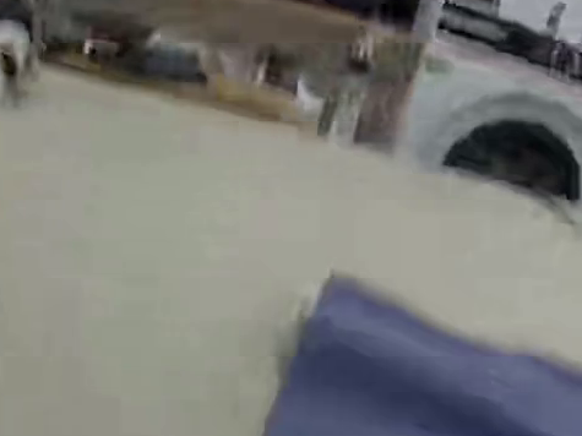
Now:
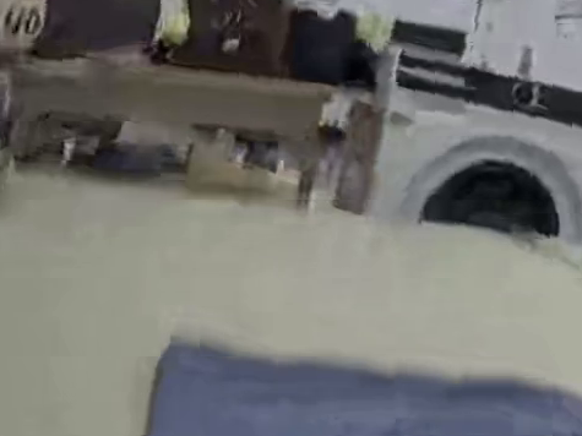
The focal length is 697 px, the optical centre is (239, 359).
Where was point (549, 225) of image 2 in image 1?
[571, 189]
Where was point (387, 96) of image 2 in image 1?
[425, 39]
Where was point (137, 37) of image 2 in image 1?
out of view
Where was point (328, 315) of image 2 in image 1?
[361, 257]
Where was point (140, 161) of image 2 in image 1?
[161, 66]
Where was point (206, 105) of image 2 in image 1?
[239, 22]
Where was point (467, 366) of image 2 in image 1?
[496, 329]
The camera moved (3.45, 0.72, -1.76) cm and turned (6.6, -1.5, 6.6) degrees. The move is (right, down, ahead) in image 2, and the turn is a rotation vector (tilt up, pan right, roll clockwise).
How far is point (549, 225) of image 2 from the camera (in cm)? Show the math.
In image 1: (571, 189)
Lens distortion: too large to triangulate
Depth by eye ≈ 150.7 cm
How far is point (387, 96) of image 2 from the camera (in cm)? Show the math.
In image 1: (425, 39)
Lens distortion: too large to triangulate
Depth by eye ≈ 139.1 cm
